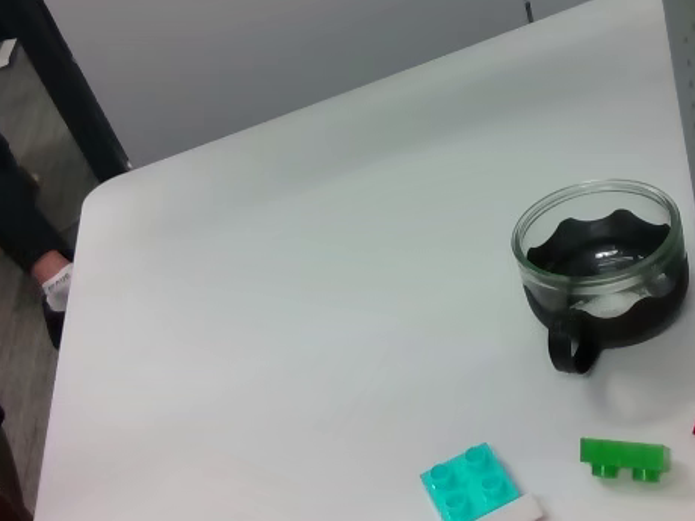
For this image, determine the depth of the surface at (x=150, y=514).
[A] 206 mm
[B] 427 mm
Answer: [B] 427 mm
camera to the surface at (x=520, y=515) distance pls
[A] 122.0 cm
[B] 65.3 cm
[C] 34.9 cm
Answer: [C] 34.9 cm
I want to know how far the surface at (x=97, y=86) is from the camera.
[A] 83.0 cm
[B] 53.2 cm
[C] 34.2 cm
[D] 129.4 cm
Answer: [A] 83.0 cm
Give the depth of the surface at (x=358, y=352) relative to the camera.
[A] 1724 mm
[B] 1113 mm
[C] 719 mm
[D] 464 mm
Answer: [D] 464 mm
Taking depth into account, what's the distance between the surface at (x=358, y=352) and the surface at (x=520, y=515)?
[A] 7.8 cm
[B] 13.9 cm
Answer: [B] 13.9 cm
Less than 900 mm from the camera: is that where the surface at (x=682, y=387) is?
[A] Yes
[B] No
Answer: [A] Yes
